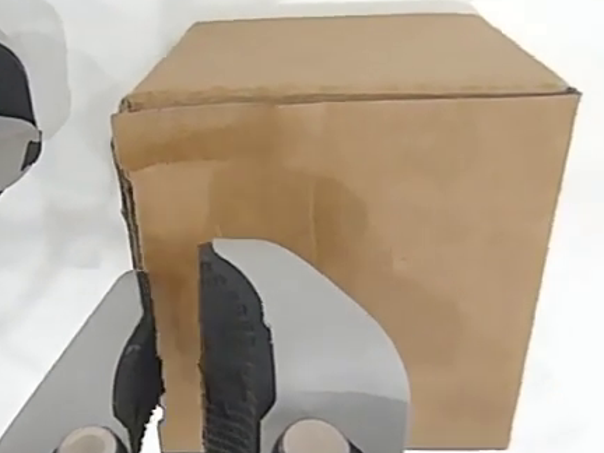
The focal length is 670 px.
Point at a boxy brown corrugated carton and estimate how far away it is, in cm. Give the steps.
Pixel: (399, 147)
Edge pixels: (130, 233), (550, 228)
Size in the image = sqrt((550 - 130)**2 + (233 - 228)**2) = 420 px
Actual size ~ 7.6 cm
Distance = focal length * actual size / size in the image = 670 * 7.6 / 420 = 12.1 cm
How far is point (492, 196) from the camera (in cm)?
11.6
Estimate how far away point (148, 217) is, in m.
0.123
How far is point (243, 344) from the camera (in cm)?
10.7
